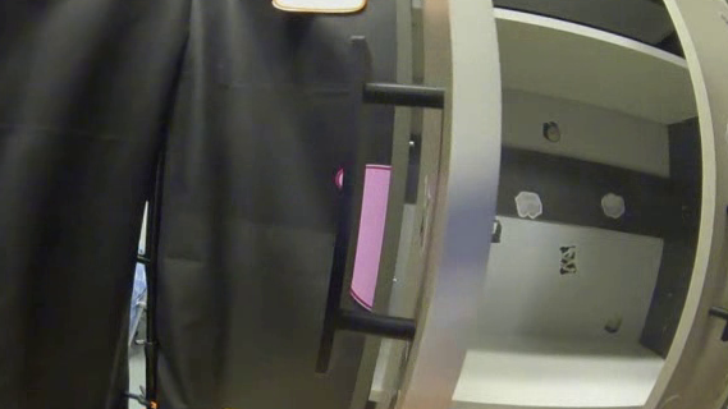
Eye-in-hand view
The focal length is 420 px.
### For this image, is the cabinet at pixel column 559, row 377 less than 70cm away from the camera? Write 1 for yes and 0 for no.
1

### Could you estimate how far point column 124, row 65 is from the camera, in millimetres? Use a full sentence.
The depth of point column 124, row 65 is 511mm.

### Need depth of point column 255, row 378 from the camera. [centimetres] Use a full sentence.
The z-distance from the camera to point column 255, row 378 is 74.6cm.

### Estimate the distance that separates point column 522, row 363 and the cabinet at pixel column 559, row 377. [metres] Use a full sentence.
Measured in 3D, the distance from point column 522, row 363 to the cabinet at pixel column 559, row 377 is 0.061m.

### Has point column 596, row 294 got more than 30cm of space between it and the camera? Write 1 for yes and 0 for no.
1

